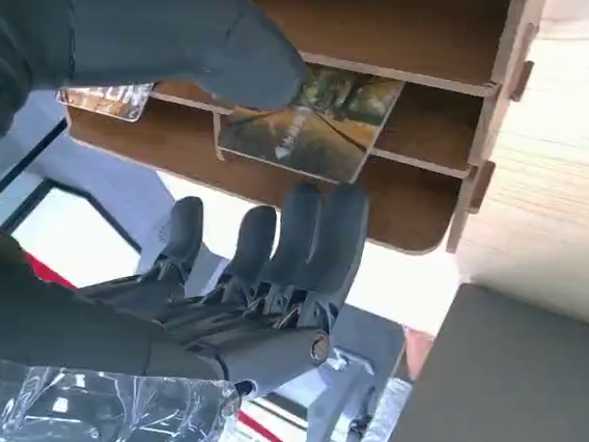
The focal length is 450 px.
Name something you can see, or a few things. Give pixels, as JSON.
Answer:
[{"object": "card", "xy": [314, 120]}]

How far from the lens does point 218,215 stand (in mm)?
566

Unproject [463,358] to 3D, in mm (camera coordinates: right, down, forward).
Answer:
(137, 112, 360)

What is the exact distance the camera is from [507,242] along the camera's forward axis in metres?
0.35

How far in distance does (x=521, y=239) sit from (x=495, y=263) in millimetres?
47

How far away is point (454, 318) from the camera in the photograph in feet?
1.28

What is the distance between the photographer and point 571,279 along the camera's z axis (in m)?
0.34

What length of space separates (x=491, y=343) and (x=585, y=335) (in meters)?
0.08

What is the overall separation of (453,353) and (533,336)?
0.07 metres

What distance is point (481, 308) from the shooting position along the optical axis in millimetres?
400

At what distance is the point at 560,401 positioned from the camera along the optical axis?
1.091 ft

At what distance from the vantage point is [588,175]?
0.845 feet

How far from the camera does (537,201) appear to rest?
295 millimetres

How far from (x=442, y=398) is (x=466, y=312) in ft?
0.30

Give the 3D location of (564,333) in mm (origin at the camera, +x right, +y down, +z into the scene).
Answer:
(231, 96, 379)
